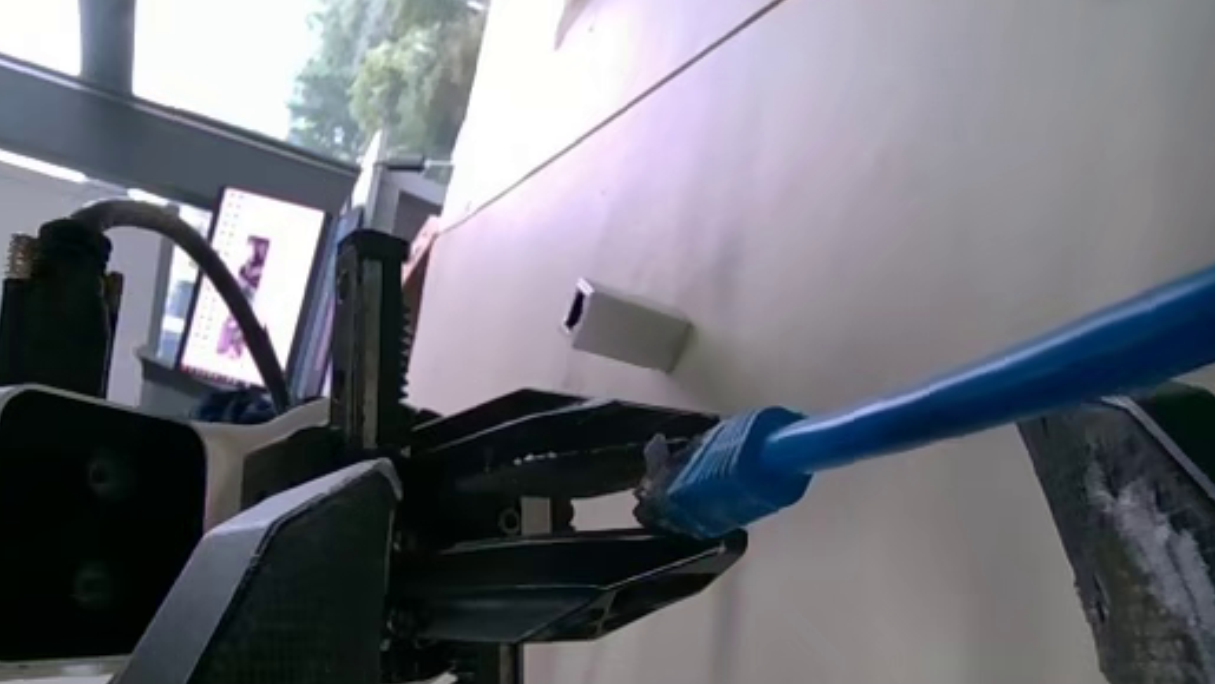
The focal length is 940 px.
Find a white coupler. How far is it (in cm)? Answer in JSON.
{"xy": [628, 329], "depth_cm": 29.9}
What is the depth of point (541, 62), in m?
0.548
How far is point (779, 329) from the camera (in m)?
0.250
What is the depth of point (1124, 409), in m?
0.077
